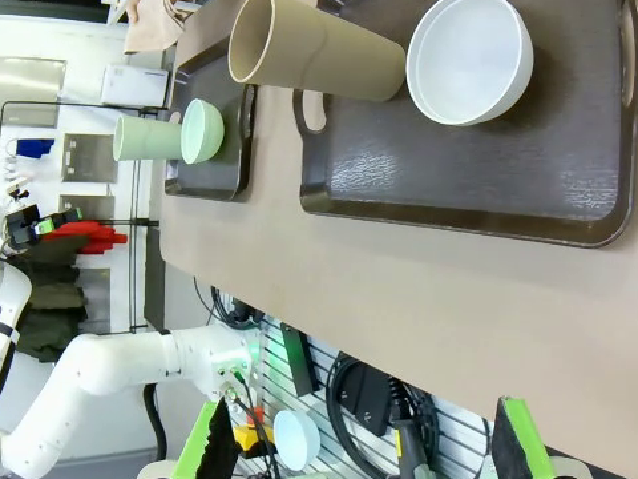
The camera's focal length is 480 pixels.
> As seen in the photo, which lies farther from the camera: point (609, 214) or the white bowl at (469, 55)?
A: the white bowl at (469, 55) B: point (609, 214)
A: the white bowl at (469, 55)
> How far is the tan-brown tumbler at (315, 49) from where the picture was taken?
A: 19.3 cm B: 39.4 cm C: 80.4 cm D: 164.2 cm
B: 39.4 cm
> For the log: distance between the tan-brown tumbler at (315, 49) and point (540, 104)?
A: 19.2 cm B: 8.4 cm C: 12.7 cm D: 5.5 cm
A: 19.2 cm
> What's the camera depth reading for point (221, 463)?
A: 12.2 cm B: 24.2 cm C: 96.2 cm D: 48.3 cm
A: 12.2 cm
